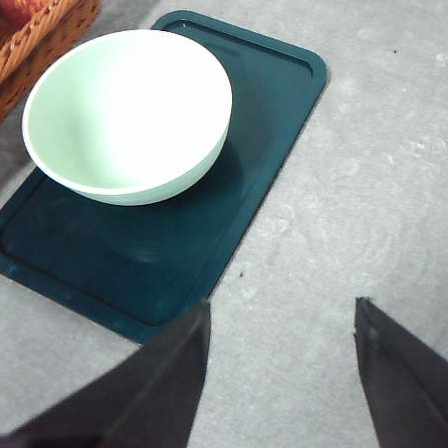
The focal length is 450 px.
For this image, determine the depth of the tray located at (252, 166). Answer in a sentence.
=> The camera is separated from the tray located at (252, 166) by 0.346 m.
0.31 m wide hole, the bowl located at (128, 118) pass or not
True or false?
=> True.
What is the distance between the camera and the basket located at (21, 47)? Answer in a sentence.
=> The image puts the basket located at (21, 47) at a depth of 0.324 m.
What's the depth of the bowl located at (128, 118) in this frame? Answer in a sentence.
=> The scene depth at the bowl located at (128, 118) is 0.344 m.
